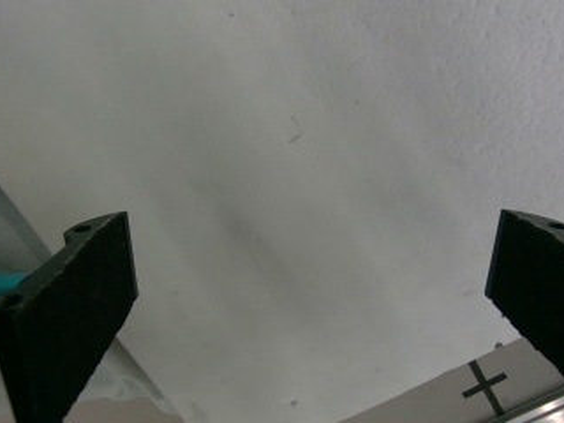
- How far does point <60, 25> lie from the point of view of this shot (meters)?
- 0.112 m
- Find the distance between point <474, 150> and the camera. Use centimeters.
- 12.0 cm
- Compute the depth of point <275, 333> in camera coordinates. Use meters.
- 0.139 m
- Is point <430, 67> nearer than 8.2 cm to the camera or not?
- no
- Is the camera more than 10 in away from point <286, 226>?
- no
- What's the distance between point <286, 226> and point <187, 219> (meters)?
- 0.033 m
